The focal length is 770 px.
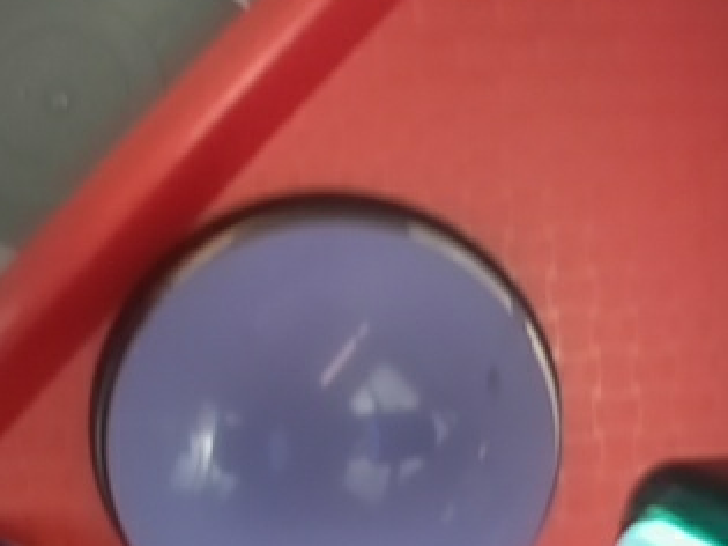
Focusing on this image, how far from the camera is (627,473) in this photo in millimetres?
152

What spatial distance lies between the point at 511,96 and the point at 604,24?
0.080 ft

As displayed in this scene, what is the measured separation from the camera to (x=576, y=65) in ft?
0.50

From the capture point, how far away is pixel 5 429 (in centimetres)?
13.9

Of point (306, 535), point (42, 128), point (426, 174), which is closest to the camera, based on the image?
point (306, 535)

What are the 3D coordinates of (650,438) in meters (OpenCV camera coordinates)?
(0.058, 0.033, 0.153)

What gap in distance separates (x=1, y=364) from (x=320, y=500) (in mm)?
62

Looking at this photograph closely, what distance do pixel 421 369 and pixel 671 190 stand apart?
0.07 meters

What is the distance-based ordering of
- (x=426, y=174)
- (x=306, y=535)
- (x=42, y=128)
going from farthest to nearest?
(x=42, y=128), (x=426, y=174), (x=306, y=535)

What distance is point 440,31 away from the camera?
5.92 inches

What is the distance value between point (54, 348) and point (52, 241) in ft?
0.07

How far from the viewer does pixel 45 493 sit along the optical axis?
141 mm

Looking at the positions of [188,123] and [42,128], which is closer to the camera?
[188,123]

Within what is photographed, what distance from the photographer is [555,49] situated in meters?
0.15

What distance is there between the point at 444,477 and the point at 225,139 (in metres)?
0.07

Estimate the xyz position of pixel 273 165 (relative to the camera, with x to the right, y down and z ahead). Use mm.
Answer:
(-17, -20, 146)

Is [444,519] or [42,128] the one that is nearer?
[444,519]

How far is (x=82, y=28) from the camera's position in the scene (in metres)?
0.20

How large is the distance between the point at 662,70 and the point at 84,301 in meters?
0.12

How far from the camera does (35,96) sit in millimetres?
202

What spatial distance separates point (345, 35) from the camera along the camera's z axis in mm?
143

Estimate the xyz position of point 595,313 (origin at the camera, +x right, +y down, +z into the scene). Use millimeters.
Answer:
(46, 8, 153)

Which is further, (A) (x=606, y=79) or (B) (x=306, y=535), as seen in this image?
(A) (x=606, y=79)
